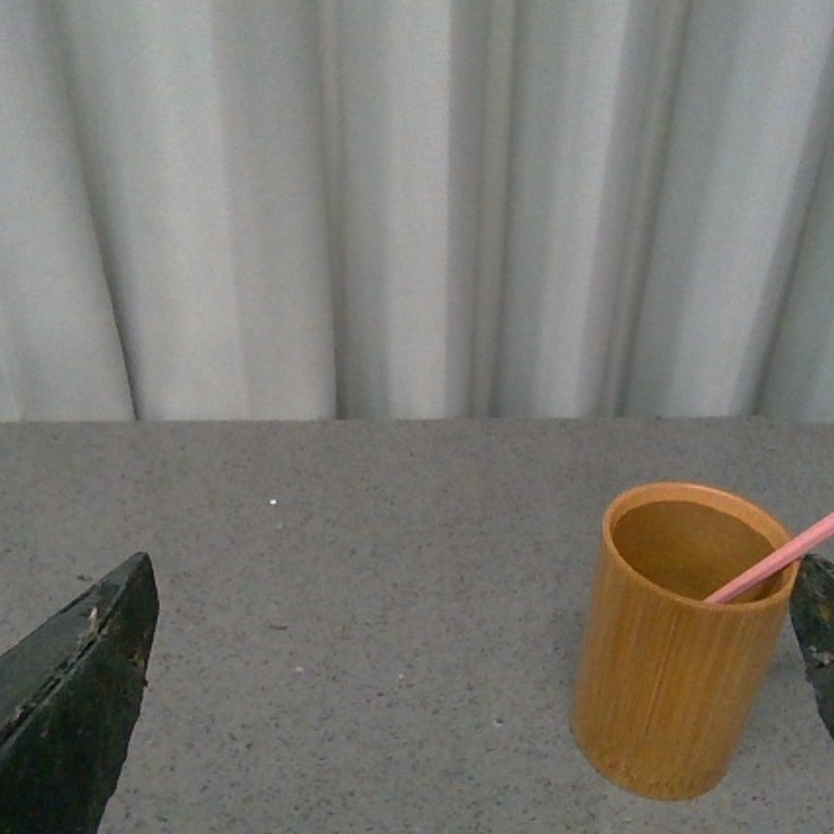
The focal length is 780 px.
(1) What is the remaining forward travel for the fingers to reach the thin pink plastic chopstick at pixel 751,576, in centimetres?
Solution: 16.8 centimetres
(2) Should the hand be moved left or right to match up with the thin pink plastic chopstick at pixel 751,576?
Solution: Right
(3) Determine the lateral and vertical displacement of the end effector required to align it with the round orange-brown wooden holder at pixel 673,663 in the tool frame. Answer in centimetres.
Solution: Right by 10.8 centimetres; down by 18.8 centimetres
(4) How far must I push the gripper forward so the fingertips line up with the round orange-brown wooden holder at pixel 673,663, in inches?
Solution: 5.9 inches
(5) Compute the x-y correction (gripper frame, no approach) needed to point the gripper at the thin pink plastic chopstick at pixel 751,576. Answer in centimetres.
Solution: Right by 14.1 centimetres; down by 15.7 centimetres
